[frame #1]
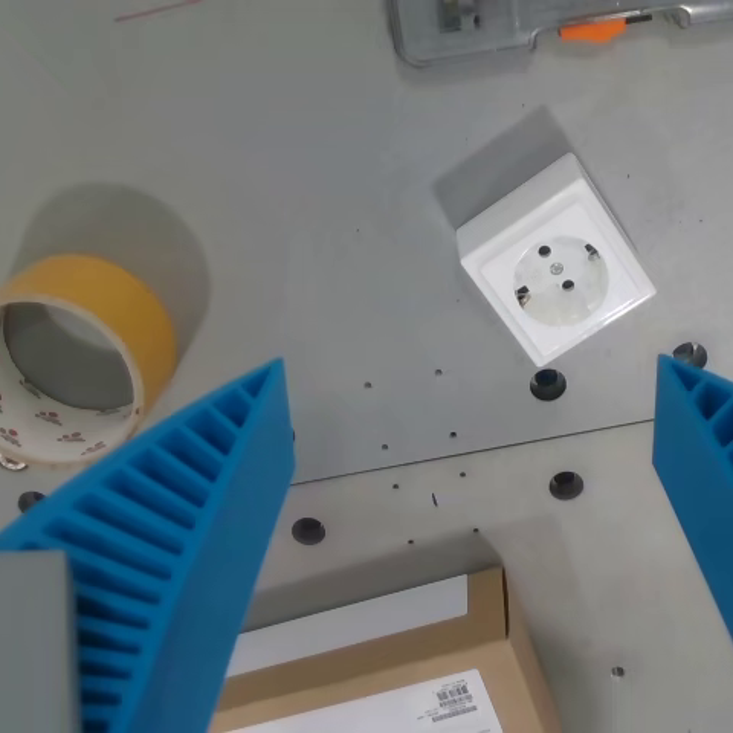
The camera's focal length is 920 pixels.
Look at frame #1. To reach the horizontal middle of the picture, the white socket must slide left.
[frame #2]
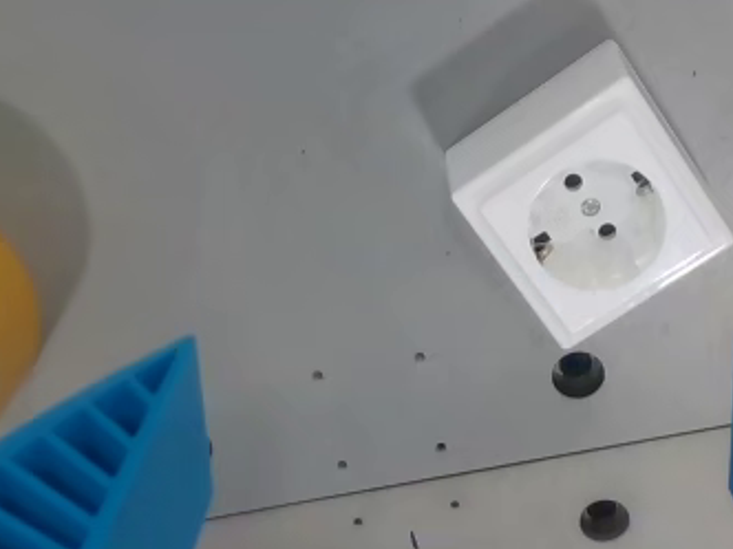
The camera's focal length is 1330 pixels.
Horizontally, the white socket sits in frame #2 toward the right.
